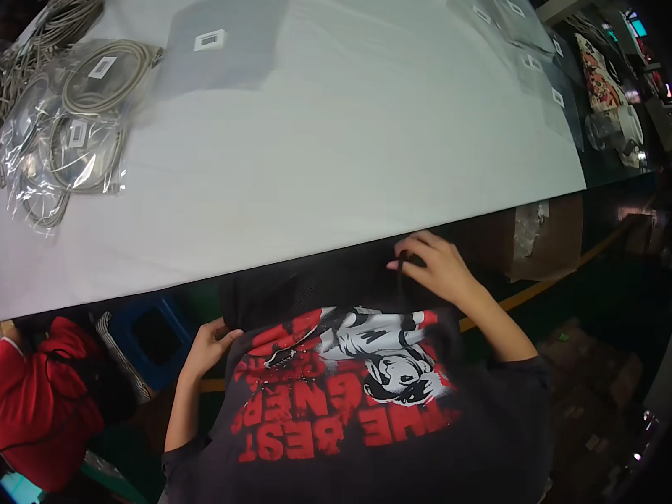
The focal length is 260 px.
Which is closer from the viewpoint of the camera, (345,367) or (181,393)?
(345,367)

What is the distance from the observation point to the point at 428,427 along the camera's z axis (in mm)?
180

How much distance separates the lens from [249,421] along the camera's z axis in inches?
8.40

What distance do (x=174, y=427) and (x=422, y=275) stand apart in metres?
0.441

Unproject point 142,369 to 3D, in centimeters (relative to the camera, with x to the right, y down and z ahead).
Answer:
(-57.9, 36.5, 55.6)

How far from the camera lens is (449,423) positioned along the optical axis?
0.583 feet

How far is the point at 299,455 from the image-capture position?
17.5 cm

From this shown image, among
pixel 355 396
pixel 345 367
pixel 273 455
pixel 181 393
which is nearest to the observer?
pixel 273 455

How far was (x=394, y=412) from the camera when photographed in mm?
203

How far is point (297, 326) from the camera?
1.073ft

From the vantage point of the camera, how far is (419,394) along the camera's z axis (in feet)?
0.707

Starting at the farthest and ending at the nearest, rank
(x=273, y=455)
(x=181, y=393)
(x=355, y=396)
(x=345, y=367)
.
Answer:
(x=181, y=393) > (x=345, y=367) > (x=355, y=396) > (x=273, y=455)

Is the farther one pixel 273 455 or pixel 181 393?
pixel 181 393

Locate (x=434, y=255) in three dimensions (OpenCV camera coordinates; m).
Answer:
(0.122, 0.005, 0.302)

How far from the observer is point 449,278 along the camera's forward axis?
29.7cm

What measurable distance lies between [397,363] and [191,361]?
0.976 ft

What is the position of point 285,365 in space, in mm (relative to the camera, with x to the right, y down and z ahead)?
(-62, 145, 299)

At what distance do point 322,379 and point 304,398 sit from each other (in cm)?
2.9

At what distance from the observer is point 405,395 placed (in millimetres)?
217

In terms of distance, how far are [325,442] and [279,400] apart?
2.57 inches

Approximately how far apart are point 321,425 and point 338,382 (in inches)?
1.93

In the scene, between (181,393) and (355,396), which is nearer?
(355,396)

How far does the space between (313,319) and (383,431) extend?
0.170m
